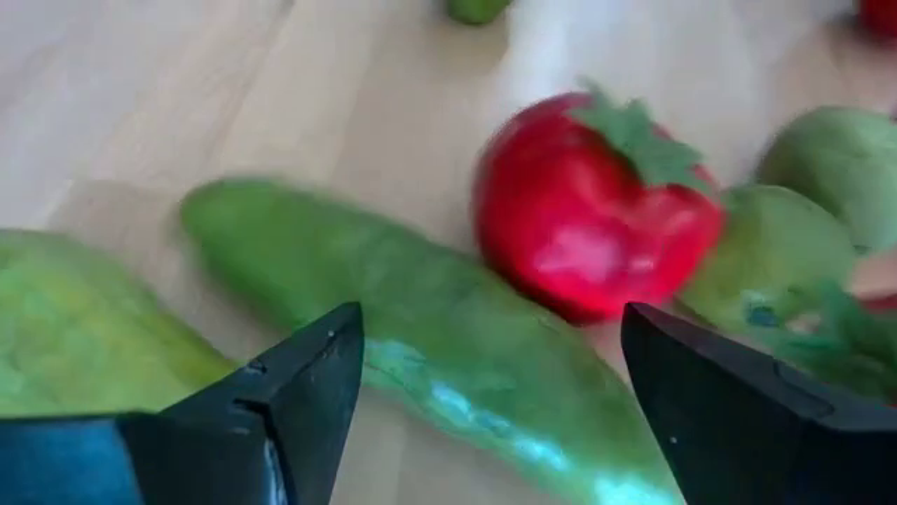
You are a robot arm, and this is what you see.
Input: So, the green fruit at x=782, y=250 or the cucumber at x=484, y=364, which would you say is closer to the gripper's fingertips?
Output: the cucumber
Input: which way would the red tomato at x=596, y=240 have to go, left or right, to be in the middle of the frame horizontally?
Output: left
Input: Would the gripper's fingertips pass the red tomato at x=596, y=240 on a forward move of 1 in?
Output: yep
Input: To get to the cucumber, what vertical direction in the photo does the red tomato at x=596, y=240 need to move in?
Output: down
